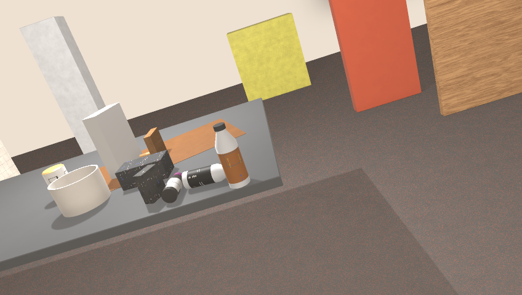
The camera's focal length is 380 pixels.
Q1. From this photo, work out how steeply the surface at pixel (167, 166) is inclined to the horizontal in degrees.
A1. 90

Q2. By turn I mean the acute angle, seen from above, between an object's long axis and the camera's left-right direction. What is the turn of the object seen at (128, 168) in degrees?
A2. 0

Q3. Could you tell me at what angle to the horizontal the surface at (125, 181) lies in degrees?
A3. 90

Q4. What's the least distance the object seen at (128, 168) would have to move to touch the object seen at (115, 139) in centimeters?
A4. 7

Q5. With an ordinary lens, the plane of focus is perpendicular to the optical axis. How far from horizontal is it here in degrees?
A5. 70

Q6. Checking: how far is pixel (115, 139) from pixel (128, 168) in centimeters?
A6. 21

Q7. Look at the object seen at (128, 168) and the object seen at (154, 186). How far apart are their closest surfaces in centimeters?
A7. 8

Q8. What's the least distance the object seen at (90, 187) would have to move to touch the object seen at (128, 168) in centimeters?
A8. 4

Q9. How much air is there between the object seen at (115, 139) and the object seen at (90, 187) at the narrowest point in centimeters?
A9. 9

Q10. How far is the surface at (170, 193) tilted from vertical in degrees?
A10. 0

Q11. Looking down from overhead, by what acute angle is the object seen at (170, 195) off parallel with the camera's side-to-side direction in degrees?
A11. 89

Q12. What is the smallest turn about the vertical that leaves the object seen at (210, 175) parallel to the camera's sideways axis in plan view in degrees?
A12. 6

